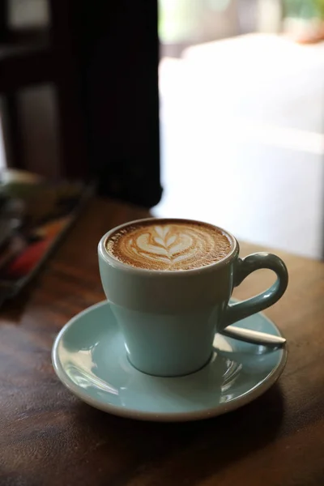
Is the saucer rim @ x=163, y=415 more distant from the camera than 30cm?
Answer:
yes
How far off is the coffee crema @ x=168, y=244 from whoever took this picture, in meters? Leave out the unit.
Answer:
0.552
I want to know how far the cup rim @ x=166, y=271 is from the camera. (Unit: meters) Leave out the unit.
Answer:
0.504
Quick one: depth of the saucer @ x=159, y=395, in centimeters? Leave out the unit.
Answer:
51.6
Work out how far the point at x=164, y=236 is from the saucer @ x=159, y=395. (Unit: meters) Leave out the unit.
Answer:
0.106
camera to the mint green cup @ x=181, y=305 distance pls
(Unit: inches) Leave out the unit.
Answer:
20.0
